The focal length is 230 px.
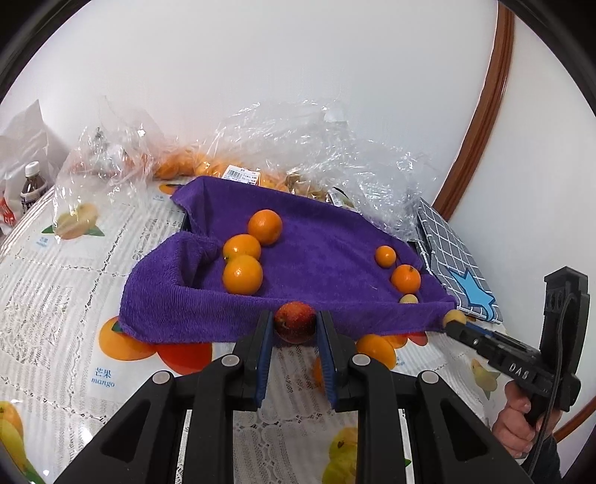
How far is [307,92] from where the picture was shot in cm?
38.3

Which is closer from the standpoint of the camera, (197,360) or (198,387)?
(198,387)

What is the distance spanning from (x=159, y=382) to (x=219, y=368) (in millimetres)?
24

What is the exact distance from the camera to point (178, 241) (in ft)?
0.532

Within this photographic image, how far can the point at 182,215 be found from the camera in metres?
0.256

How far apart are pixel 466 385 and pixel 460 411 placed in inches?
9.36

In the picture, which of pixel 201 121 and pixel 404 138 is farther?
pixel 404 138

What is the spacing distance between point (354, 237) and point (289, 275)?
0.582 feet

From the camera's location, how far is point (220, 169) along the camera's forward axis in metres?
0.350

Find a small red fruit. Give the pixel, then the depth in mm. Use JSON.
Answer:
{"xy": [295, 320], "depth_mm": 114}

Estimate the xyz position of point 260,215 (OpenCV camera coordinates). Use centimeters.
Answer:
(-3.6, -4.6, 24.0)

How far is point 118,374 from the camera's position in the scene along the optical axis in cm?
9.7

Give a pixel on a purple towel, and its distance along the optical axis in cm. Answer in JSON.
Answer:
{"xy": [328, 261], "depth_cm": 28.5}

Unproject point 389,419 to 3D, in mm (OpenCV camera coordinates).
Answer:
(26, 45, 48)

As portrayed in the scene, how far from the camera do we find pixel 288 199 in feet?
1.080

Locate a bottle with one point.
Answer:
(32, 184)

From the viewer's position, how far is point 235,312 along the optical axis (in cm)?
14.5

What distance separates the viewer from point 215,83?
32.3cm

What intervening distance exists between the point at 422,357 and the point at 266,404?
0.183 m
